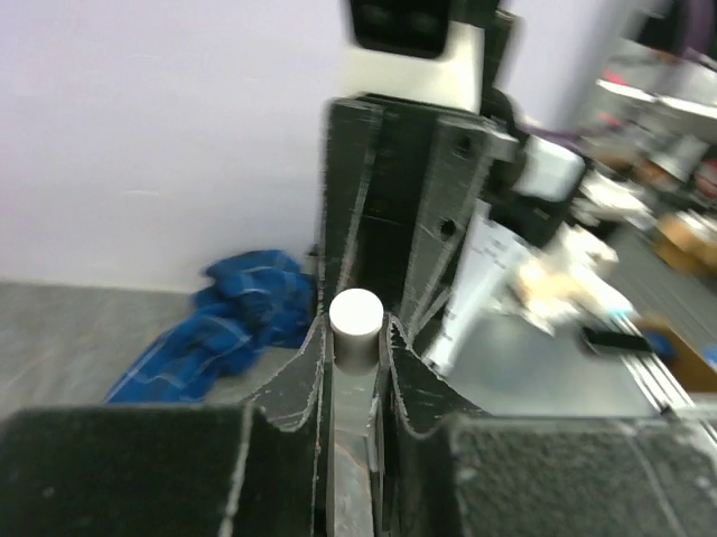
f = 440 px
The estimated depth of the spot at <148, 346> from the camera is 67 cm.
In this image, the depth of the spot at <410, 391> is roughly 9 cm.
The direct distance between the spot at <71, 160> and the spot at <148, 346> works out to 31 cm.
Measured in 3D, the distance from the spot at <418, 340> to the spot at <410, 391> is 10 cm.
Along the optical axis, the spot at <71, 160> is offset behind the spot at <417, 103> by 47 cm.
